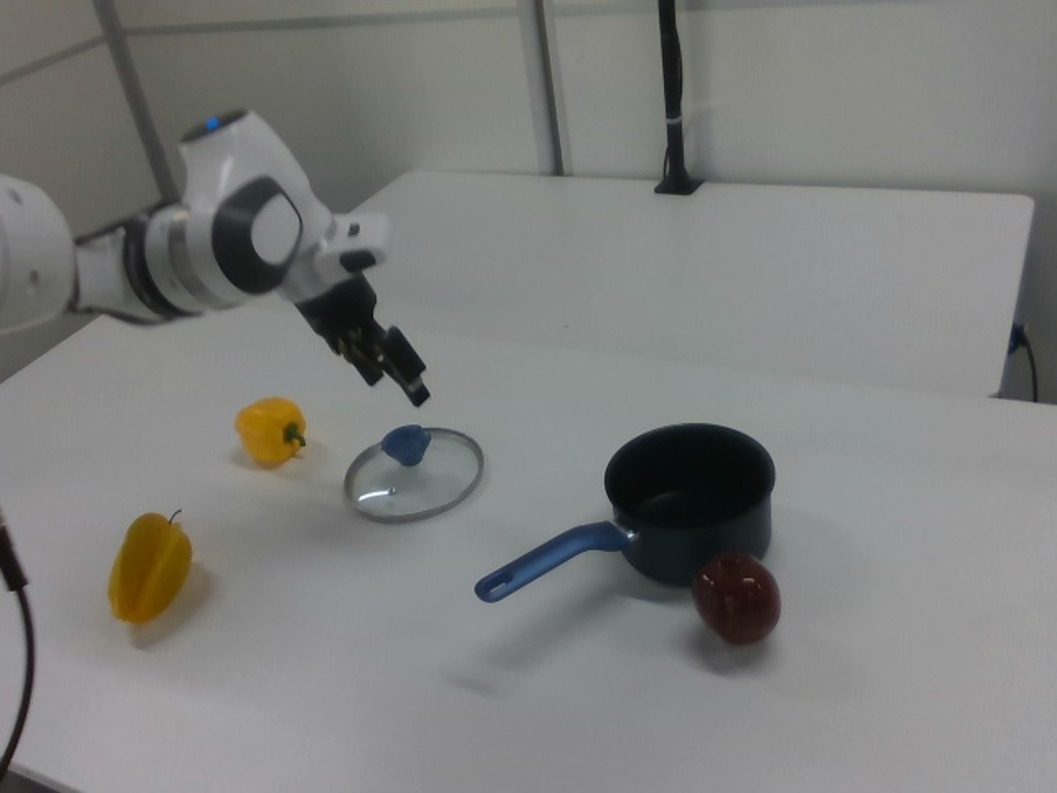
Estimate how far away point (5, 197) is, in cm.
64.0
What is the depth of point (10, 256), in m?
0.63
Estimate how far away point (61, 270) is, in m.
0.67
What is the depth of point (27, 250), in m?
0.64
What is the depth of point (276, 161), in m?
0.91
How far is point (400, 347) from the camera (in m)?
1.01
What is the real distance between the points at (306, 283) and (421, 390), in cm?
17.3
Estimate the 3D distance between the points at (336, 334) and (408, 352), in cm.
7.5
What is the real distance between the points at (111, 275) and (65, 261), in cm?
20.0
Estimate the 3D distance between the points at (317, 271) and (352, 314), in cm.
6.4
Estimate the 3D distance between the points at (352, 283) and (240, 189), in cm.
16.4
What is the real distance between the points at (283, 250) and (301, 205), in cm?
7.5
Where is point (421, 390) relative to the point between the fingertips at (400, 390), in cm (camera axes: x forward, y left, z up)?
-5.1, -2.9, 0.0
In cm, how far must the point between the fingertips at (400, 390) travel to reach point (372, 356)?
8.3
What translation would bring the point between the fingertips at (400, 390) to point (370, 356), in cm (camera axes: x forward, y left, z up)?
-7.2, 2.1, 3.5
